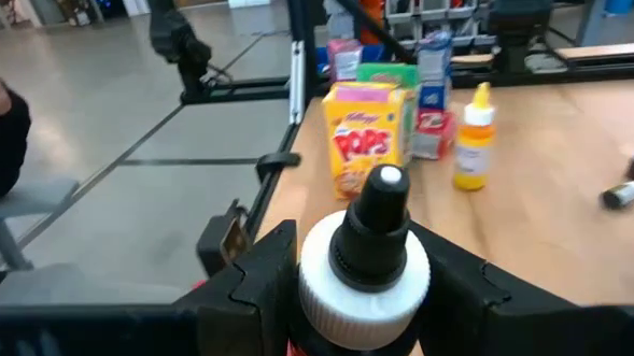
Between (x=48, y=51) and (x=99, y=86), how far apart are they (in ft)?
7.953

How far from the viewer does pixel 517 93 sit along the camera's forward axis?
1.925ft

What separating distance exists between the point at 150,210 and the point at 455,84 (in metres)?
1.663

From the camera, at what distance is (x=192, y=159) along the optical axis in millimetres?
2201

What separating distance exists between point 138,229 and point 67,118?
2.085 metres

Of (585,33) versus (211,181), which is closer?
(211,181)

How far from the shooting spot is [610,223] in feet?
1.089

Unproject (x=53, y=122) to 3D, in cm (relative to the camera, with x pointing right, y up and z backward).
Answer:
(-234.3, 49.7, -302.6)

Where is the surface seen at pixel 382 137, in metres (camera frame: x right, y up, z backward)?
(0.065, 0.041, -0.348)

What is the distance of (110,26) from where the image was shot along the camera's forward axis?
18.132ft

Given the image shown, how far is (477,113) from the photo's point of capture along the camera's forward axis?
0.347m

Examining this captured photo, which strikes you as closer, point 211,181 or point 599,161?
point 599,161

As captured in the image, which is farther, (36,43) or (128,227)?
(36,43)

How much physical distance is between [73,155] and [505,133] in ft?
9.167

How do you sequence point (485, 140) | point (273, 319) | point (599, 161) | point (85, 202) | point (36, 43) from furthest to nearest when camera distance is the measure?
point (36, 43), point (85, 202), point (599, 161), point (485, 140), point (273, 319)

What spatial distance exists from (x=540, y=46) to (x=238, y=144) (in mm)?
1926

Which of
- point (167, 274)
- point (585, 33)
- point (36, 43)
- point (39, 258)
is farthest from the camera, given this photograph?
point (36, 43)

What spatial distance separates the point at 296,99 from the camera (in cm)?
60.4

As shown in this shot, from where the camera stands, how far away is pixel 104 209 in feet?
6.093

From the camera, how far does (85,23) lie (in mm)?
5750

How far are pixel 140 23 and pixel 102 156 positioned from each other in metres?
4.187

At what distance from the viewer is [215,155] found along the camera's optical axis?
7.243 feet

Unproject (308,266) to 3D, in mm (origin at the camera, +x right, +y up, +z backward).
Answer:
(-2, -19, -76)
